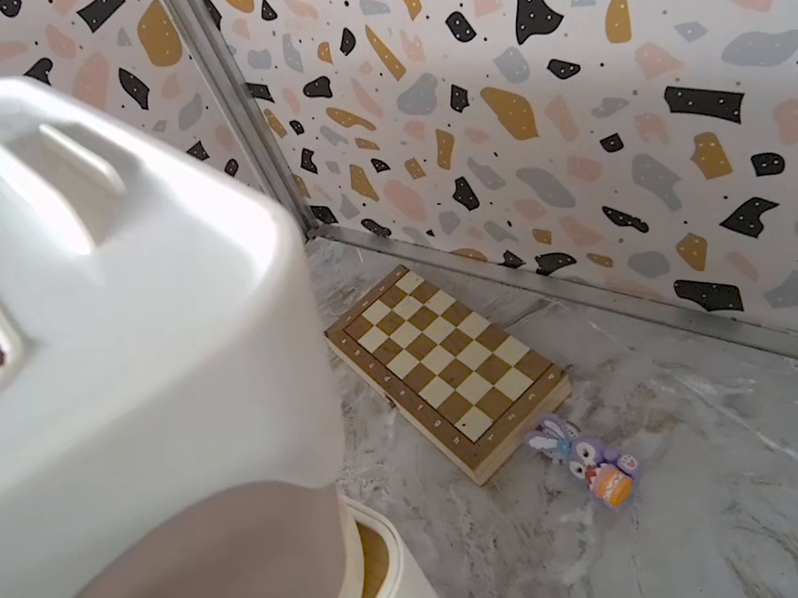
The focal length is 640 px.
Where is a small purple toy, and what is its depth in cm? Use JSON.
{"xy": [602, 468], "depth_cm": 49.0}
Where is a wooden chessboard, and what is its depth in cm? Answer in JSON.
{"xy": [457, 373], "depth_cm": 60.7}
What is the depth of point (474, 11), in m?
0.527
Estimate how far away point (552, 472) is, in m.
0.542
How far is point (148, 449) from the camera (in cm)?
9.5
